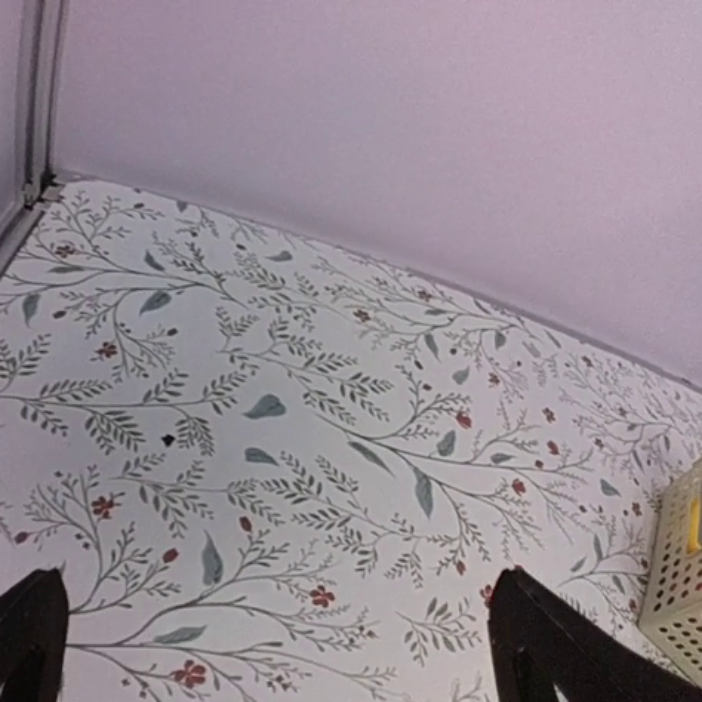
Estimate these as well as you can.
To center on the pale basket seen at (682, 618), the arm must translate right.
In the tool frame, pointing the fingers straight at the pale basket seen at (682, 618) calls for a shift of 0.327 metres right and 0.229 metres down.
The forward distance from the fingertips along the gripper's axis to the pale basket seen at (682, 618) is 0.095 metres.
